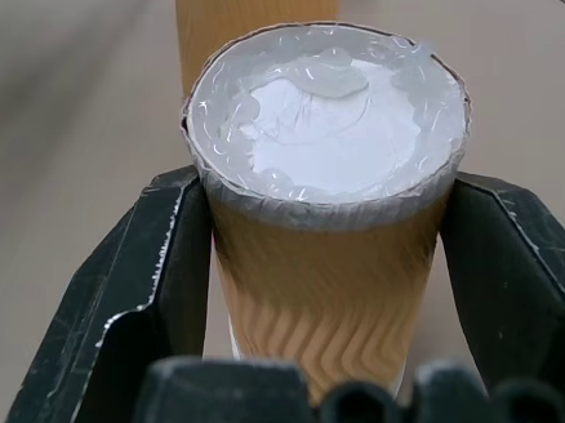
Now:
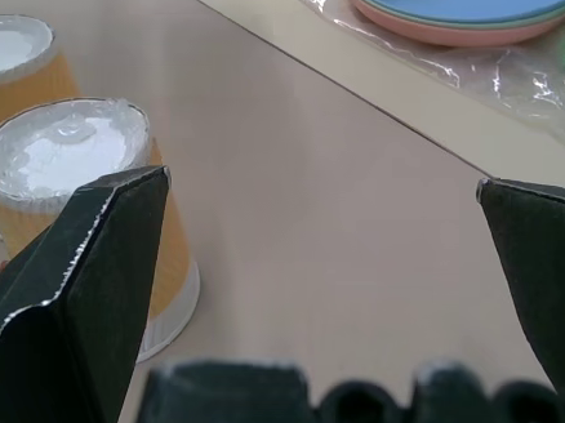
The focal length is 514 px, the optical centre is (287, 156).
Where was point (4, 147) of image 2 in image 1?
[224, 85]
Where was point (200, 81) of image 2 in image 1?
[441, 29]
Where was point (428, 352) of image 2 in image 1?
out of view
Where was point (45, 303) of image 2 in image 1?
on the gripper
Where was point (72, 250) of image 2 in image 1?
on the gripper
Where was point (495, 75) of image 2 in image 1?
out of view
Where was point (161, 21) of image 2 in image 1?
out of view
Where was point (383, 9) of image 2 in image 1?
out of view
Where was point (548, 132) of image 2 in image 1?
out of view
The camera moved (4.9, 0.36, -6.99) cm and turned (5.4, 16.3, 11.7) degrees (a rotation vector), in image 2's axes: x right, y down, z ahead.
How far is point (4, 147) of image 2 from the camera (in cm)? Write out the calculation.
In image 1: (224, 85)
Lens distortion: small
Corrected for the turn = (224, 85) rotated by (-5.4, -16.3, -11.7) degrees = (58, 161)
Parallax in x = 58 - 4 = 54 px
Pixels from centre = 58 - 287 = -229 px
Depth = (focal length × move right - pixels from centre × move ahead) / parallax = (514 × 4.9 - (-229) × (-6.99)) / 54 = (2518.6 - 1600.71) / 54 = 917.89 / 54 = 17.0 cm
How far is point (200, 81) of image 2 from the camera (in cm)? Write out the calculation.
In image 1: (441, 29)
Lens distortion: small
Corrected for the turn = (441, 29) rotated by (-5.4, -16.3, -11.7) degrees = (268, 71)
Parallax in x = 268 - 200 = 68 px
Pixels from centre = 268 - 287 = -19 px
Depth = (focal length × move right - pixels from centre × move ahead) / parallax = (514 × 4.9 - (-19) × (-6.99)) / 68 = (2518.6 - 132.81) / 68 = 2385.79 / 68 = 35.1 cm
